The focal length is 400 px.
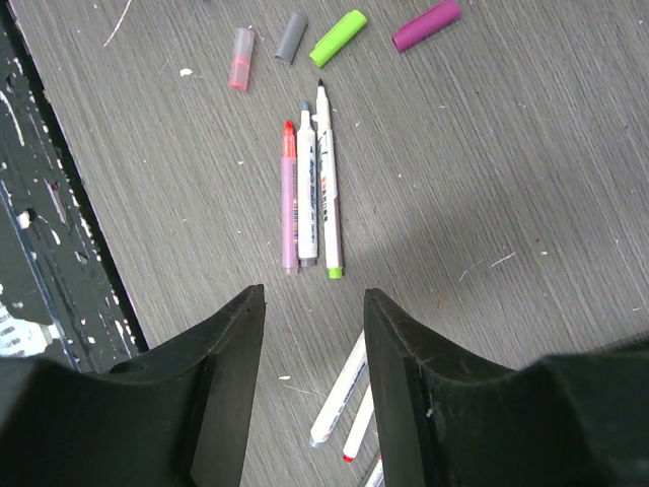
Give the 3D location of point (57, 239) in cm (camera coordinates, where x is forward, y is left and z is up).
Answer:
(32.1, 21.3, 0.7)

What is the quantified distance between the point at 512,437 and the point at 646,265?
26.3 cm

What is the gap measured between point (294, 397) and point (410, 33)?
257 mm

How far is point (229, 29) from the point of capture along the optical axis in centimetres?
28.1

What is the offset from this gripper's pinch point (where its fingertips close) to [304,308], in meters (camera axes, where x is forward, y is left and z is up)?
(0.133, 0.008, -0.025)

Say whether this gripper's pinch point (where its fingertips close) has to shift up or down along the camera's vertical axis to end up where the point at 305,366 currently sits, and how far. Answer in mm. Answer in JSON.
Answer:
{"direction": "down", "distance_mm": 67}

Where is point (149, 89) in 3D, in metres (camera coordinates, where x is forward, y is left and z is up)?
(0.297, 0.127, 0.119)

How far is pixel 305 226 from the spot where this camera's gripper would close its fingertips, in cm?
12.5

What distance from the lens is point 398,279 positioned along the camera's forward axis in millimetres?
268

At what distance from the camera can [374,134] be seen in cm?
26.5

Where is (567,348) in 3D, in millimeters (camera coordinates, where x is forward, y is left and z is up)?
(250, -157, -64)

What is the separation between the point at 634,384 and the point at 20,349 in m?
0.414

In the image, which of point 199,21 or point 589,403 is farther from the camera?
point 199,21

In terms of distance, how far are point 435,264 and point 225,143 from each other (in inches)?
6.68

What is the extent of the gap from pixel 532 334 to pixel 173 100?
29.7 cm

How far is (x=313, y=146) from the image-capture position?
0.269 metres

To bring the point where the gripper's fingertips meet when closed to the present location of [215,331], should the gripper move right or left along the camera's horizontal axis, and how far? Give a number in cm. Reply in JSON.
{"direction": "left", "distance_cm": 2.3}

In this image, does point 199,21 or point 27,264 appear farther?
point 27,264

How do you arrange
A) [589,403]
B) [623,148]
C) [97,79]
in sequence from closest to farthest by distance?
[589,403]
[623,148]
[97,79]

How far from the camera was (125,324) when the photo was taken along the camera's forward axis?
1.029ft

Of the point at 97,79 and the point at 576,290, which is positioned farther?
the point at 97,79

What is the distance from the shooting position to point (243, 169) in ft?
0.936

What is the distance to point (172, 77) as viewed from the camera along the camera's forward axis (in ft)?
0.958

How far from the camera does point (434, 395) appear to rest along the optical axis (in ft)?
0.194

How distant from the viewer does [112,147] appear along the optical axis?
30.6 cm

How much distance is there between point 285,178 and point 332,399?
0.510ft

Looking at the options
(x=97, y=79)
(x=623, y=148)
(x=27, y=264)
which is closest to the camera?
(x=623, y=148)
